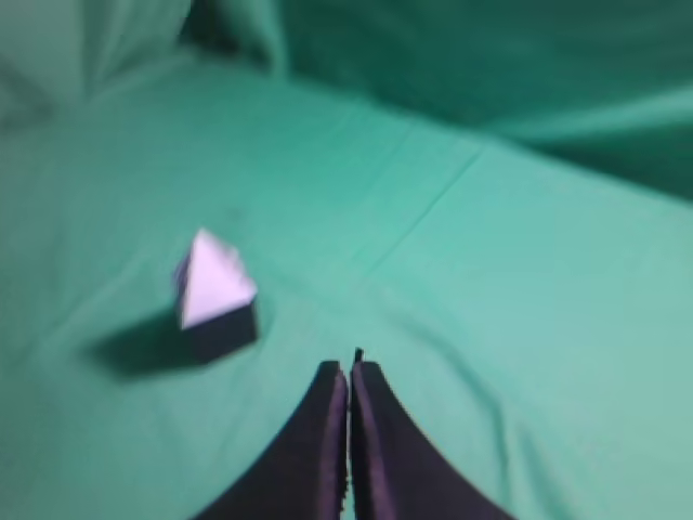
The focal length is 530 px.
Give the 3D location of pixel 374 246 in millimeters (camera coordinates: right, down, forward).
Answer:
(28, 7, 594)

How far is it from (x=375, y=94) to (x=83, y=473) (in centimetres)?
66.7

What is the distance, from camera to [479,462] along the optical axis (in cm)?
40.1

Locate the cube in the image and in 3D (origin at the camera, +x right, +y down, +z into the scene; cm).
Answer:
(226, 332), at (-10.6, 7.9, 46.1)

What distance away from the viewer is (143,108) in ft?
2.866

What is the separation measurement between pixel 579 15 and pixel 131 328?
1.956ft

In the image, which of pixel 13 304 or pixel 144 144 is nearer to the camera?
pixel 13 304

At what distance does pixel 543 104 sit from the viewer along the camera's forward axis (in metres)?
0.705

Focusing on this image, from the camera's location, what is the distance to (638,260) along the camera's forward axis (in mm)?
562

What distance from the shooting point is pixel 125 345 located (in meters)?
0.490

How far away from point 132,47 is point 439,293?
0.726m

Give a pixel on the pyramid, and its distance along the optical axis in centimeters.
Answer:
(212,278), 43.4 centimeters

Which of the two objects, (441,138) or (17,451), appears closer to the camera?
(17,451)

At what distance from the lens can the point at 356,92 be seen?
88.7 centimetres

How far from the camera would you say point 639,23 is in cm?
58.8

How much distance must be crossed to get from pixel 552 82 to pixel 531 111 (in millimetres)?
48

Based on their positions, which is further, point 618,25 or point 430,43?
point 430,43

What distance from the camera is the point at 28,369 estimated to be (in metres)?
0.471

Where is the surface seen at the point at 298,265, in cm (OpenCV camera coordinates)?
(-5.5, 2.7, 57.0)
